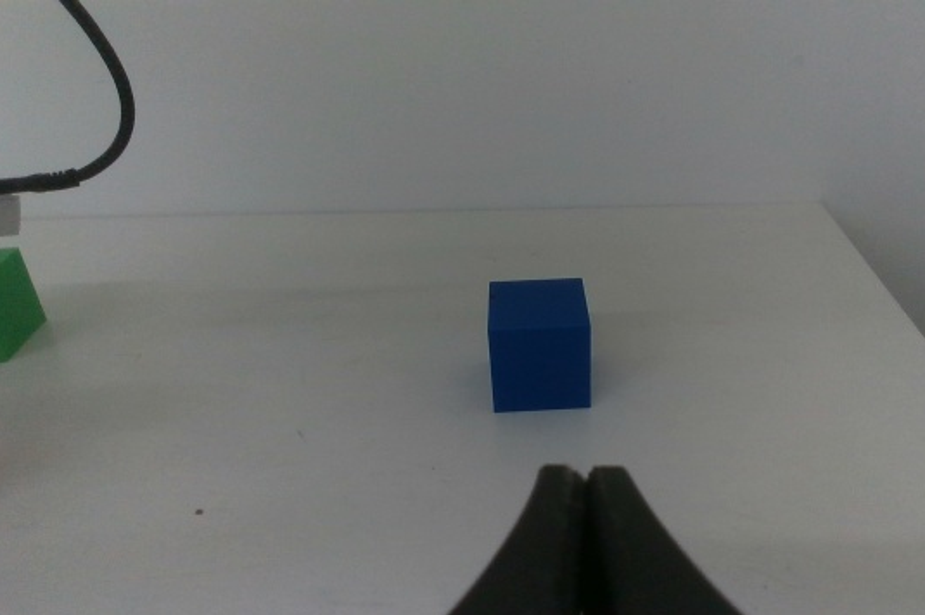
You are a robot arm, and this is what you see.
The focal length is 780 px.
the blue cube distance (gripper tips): 26.6 cm
